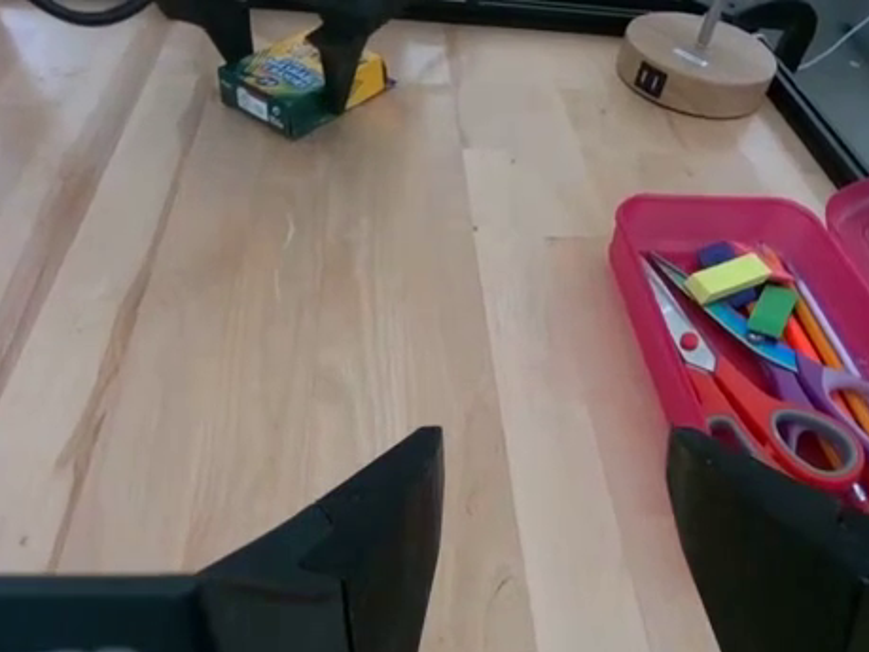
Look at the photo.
<question>Nudging the green eraser at (777, 302) sideways with fingers on its right side in the camera's view: toward the gripper or away from the gripper? Answer in JSON.</question>
<answer>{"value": "toward the gripper"}</answer>
<question>Reading the photo as a north-up map, which of the scissors at (809, 381) or the yellow eraser at (739, 273) would you reach first when walking in from its southern edge? Answer in JSON.</question>
<answer>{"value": "the scissors"}</answer>
<question>Scanning the image from right to left, would you reach the green eraser at (777, 302) before or after the gripper? Answer in JSON.</question>
<answer>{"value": "before"}</answer>
